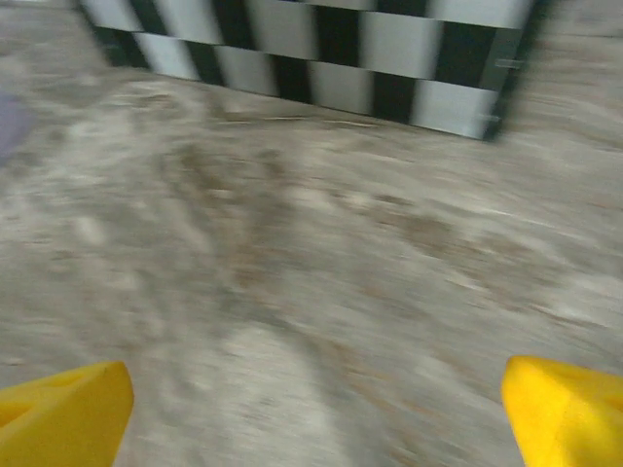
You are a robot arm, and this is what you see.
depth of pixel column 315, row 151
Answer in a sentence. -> I'd say 279 millimetres.
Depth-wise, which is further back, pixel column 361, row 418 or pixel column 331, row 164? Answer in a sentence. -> It's pixel column 331, row 164.
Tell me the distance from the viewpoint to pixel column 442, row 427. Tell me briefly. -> About 180 millimetres from the camera.
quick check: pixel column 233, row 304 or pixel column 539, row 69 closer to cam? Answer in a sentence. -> The nearer one is pixel column 233, row 304.
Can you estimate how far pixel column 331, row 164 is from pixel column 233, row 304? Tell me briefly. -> Roughly 118 millimetres.
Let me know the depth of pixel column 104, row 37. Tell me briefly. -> Roughly 335 millimetres from the viewpoint.
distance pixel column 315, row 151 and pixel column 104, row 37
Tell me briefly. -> Somewhere around 227 millimetres.
